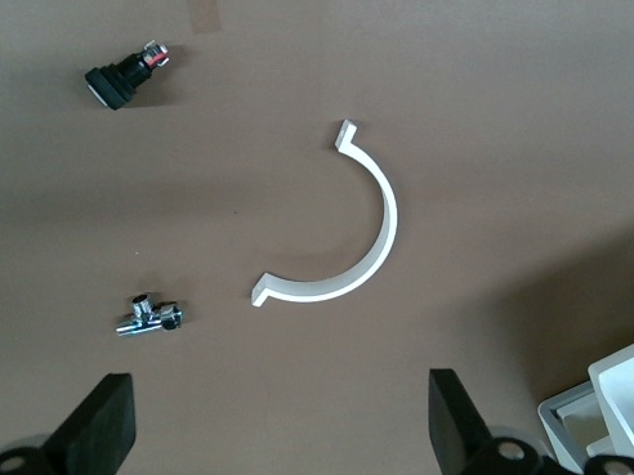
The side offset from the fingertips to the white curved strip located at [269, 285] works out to 3.4 cm to the left.
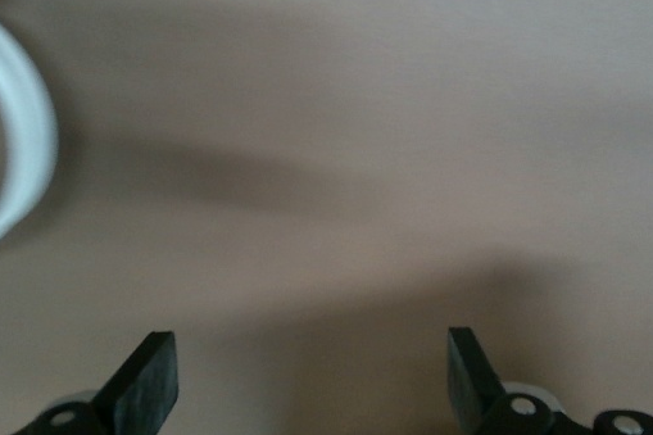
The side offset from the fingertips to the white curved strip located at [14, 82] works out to 16.1 cm to the left.
